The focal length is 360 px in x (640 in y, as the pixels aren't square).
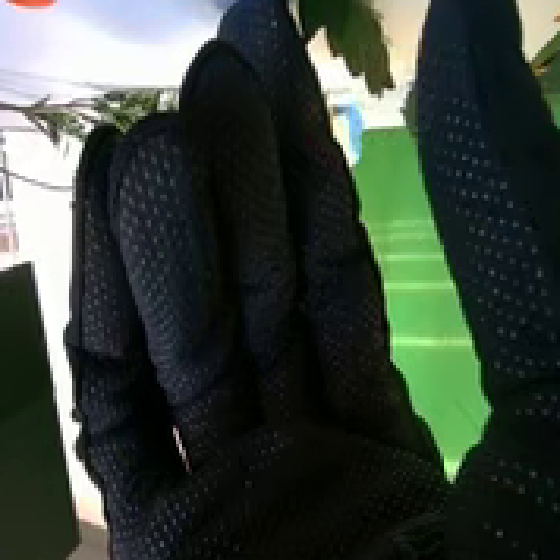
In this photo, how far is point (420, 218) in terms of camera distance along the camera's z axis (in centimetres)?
84.5

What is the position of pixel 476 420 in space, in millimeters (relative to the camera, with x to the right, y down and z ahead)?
(470, 188, 821)

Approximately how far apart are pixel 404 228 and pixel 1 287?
32.71 inches

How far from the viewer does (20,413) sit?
2.148ft

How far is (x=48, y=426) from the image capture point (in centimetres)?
69.6

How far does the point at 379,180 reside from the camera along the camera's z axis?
88.5cm

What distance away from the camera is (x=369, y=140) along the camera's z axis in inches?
35.15

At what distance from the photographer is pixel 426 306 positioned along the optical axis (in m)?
0.839

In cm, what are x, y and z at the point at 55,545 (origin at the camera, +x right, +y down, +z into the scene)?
(-43.6, 29.1, 69.9)

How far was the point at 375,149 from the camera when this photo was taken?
34.63 inches

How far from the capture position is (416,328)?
0.849 metres

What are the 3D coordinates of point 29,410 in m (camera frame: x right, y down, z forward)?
(-0.460, 0.136, 0.669)

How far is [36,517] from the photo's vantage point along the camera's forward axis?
2.199ft
